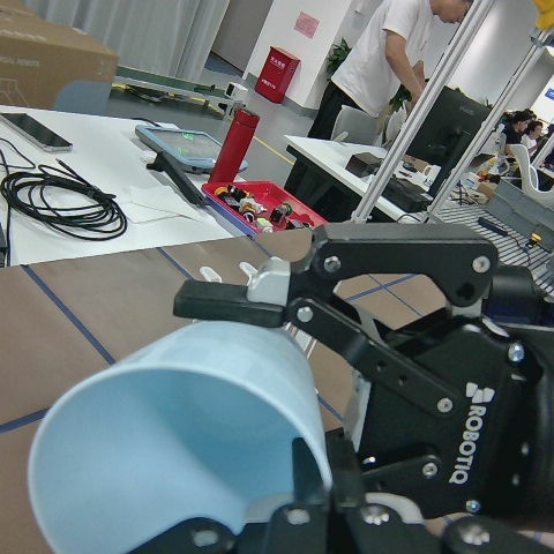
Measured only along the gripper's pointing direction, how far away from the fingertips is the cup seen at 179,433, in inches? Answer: 1.6
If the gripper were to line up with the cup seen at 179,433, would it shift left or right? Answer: left
